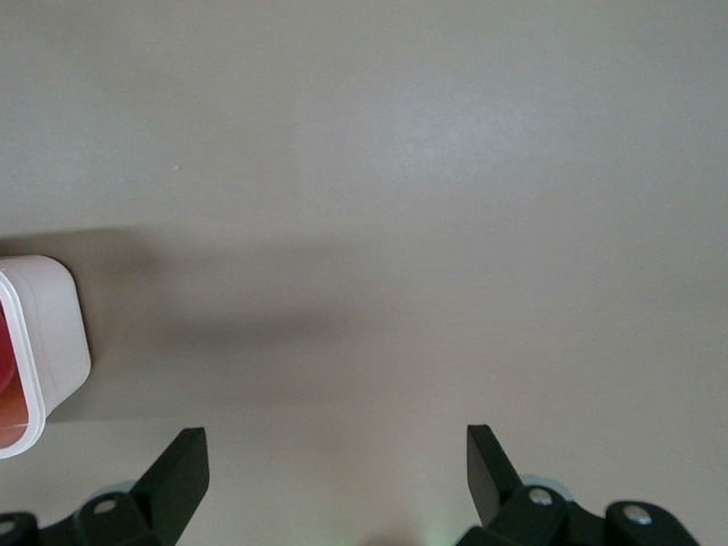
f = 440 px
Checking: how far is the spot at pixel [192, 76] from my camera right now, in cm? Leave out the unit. 54.6
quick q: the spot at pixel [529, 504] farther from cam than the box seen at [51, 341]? no
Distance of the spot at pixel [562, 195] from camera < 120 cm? yes
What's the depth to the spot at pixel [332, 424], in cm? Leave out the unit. 64.4
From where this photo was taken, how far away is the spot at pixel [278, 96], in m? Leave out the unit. 0.549
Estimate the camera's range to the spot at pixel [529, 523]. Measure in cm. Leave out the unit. 9.8
